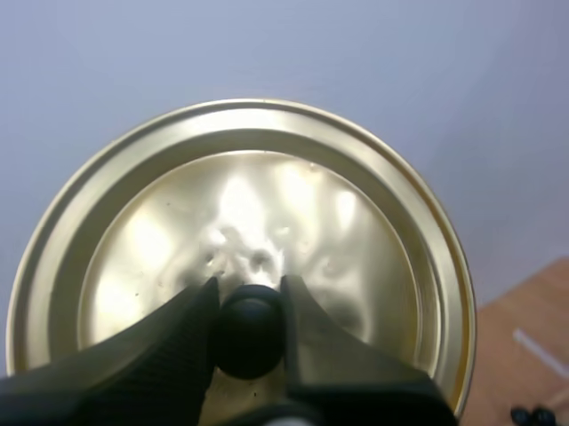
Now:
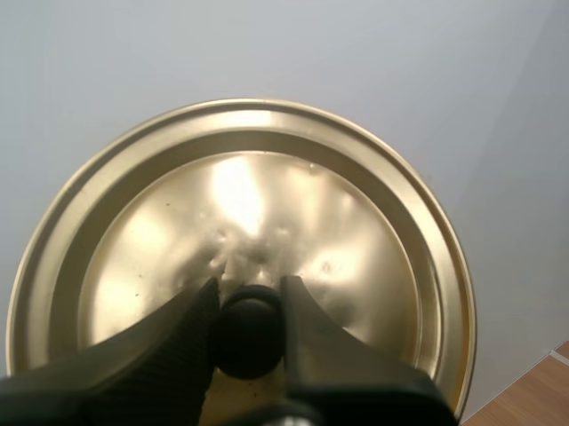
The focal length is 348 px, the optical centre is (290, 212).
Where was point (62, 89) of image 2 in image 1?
out of view
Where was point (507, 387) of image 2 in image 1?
[508, 293]
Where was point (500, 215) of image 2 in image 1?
[549, 79]
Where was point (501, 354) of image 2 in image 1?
[511, 258]
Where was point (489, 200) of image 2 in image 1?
[540, 54]
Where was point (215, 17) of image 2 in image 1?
out of view
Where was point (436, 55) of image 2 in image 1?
out of view
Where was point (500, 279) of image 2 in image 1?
[529, 167]
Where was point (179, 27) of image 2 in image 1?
out of view
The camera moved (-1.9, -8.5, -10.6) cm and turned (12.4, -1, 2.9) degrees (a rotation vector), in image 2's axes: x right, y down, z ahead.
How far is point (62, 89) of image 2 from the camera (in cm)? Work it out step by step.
Same point in image 1: out of view, so can't triangulate
Depth by eye ≈ 32.7 cm
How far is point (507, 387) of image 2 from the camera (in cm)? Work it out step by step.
Same point in image 1: (508, 293)
Lens distortion: small
With the camera's turn undone = (508, 293) rotated by (-12.4, 1, -2.9) degrees = (540, 367)
Disparity in x = 540 - 507 = 33 px
Pixels from centre = 540 - 290 = 250 px
Depth = (focal length * move right - pixels from centre * move ahead) / disparity = (348 * (-1.9) - 250 * (-10.6)) / 33 = (-661.2 - (-2650)) / 33 = 1988.8 / 33 = 60.3 cm
